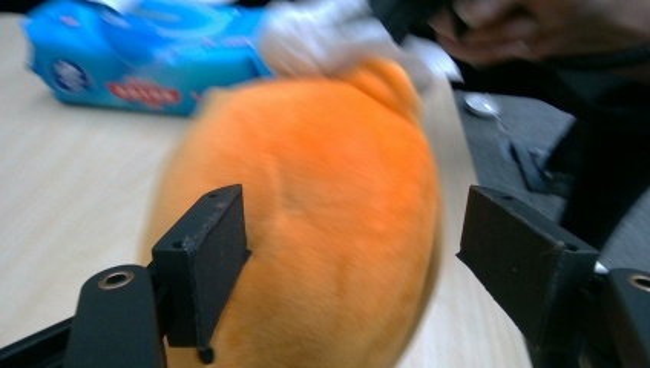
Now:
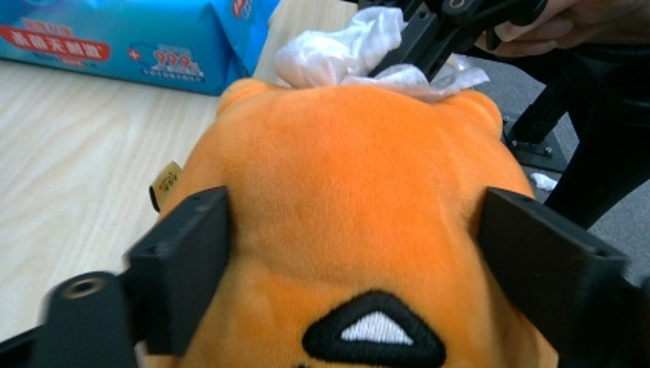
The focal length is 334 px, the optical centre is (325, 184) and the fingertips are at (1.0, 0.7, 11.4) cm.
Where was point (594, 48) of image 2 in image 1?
[565, 58]
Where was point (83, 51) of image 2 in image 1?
[161, 96]
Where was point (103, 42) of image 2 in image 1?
[175, 89]
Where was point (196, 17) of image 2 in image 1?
[239, 65]
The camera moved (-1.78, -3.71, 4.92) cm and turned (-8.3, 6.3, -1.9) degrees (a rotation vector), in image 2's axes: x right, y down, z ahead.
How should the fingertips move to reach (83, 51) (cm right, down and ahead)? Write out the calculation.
In image 1: (161, 96)
Lens distortion: small
Without the rotation = (161, 96) rotated by (8.3, -6.3, 1.9) degrees = (106, 27)
Parallax in y = 27 − 51 = -24 px
Pixels from centre = 27 − 184 = -157 px
Depth = (focal length × move down − pixels from centre × move ahead) ÷ parallax = (334 × (-3.71) − (-157) × 4.92) ÷ (-24) = (-1239.14 − (-772.44)) ÷ (-24) = -466.7 ÷ (-24) = 19.4 cm
Right of the camera ≈ -14.2 cm
Down from the camera ≈ -7.9 cm
Offset = (right, down, depth) − fingertips = (-14.2, -7.9, 19.4) − (1.0, 0.7, 11.4) = (-15.2, -8.6, 8.0) cm
Is that point where the fingertips would close? no
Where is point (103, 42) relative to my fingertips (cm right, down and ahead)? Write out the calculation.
In image 1: (175, 89)
Lens distortion: small
Without the rotation = (175, 89) rotated by (8.3, -6.3, 1.9) degrees = (122, 20)
Parallax in y = 20 − 42 = -22 px
Pixels from centre = 20 − 184 = -164 px
Depth = (focal length × move down − pixels from centre × move ahead) ÷ parallax = (334 × (-3.71) − (-164) × 4.92) ÷ (-22) = (-1239.14 − (-806.88)) ÷ (-22) = -432.26 ÷ (-22) = 19.6 cm
Right of the camera ≈ -13.1 cm
Down from the camera ≈ -8.5 cm
Offset = (right, down, depth) − fingertips = (-13.1, -8.5, 19.6) − (1.0, 0.7, 11.4) = (-14.1, -9.2, 8.2) cm
Is that point where the fingertips would close? no
